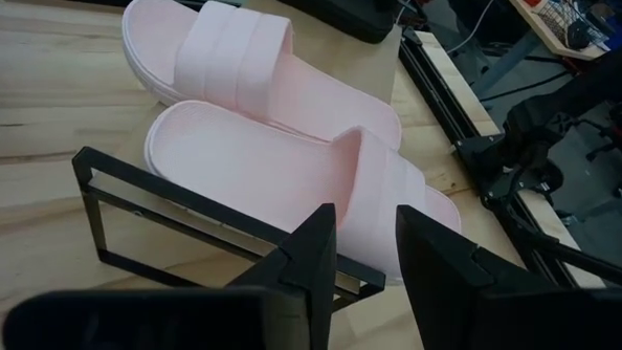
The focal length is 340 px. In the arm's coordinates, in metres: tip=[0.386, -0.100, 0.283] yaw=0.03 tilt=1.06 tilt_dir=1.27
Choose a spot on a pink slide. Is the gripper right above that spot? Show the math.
Pink slide: pixel (213, 56)
Going straight down, the gripper lands at: (189, 341)
Offset right in the image ≈ -0.059 m, ignoring height (the point only appears right of the landing spot because of the viewpoint)
Offset up in the image ≈ 0.155 m
Image right, in the arm's axes = (cos(yaw), sin(yaw)) = (cos(0.03), sin(0.03)) = (1.000, 0.030)
Image up, in the arm's axes = (-sin(yaw), cos(yaw)) = (-0.030, 1.000)
Move = offset right * image right + offset up * image up = -0.059 * (1.000, 0.030) + 0.155 * (-0.030, 1.000) = (-0.064, 0.153) m
New position = tip + move = (0.386, -0.100) + (-0.064, 0.153) = (0.322, 0.053) m
Length of the move = sqrt((-0.064)^2 + 0.153^2) = 0.166 m
Lined up (within 0.02 m)? 0.166 >= 0.02, so no
